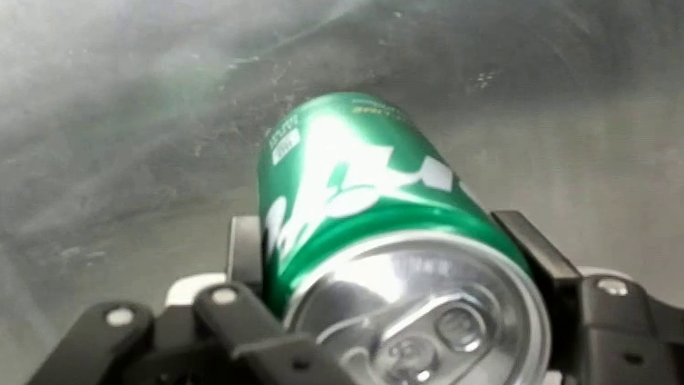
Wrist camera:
Input: How far is the spot at pixel (612, 142) from where the picture was taken? Answer in centimetres.
Output: 28
Input: Relative to the camera, is the can at pixel (367, 196) farther off than the spot at pixel (649, 338)? Yes or no?
Output: Yes
Input: Does the spot at pixel (440, 21) lie farther from the camera than the spot at pixel (374, 192)? Yes or no?
Output: Yes
Input: What's the z-distance of the spot at pixel (279, 159) from the camera? Answer in centimetres.
Output: 18
